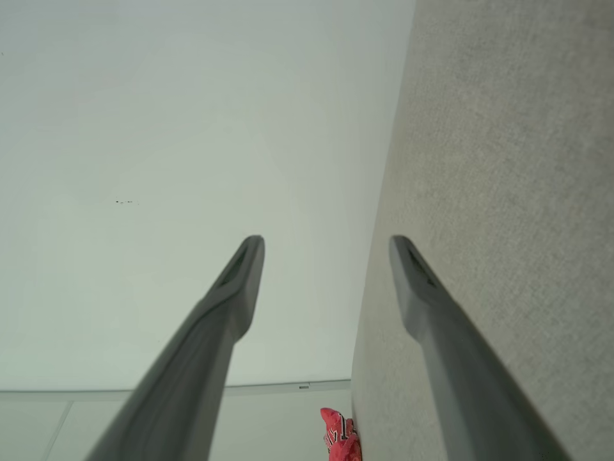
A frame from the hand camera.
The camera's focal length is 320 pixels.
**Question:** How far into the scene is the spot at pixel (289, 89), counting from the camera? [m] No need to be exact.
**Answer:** Around 0.55 m

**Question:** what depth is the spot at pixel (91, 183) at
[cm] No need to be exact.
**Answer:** Around 64 cm

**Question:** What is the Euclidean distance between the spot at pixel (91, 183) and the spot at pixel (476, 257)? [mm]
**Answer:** Around 710 mm

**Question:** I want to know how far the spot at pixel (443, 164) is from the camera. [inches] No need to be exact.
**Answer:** Around 9 in

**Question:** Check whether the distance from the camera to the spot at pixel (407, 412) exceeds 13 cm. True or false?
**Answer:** True

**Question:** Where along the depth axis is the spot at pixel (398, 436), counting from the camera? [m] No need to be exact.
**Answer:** Around 0.31 m

